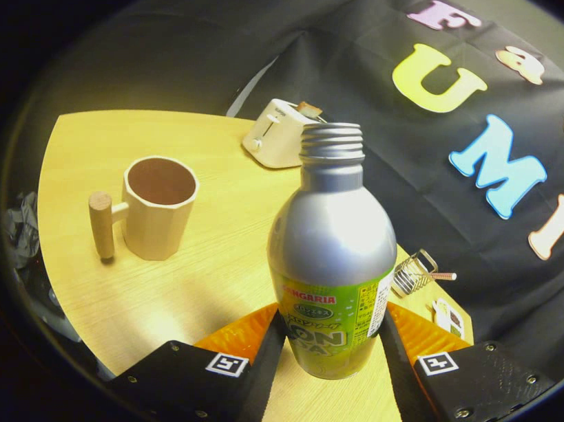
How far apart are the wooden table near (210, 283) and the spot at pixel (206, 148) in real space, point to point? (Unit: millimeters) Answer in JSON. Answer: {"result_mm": 418}
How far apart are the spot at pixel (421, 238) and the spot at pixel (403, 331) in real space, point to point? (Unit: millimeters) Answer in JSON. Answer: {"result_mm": 709}
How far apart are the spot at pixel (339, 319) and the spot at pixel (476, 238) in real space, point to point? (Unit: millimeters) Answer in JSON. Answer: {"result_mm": 771}
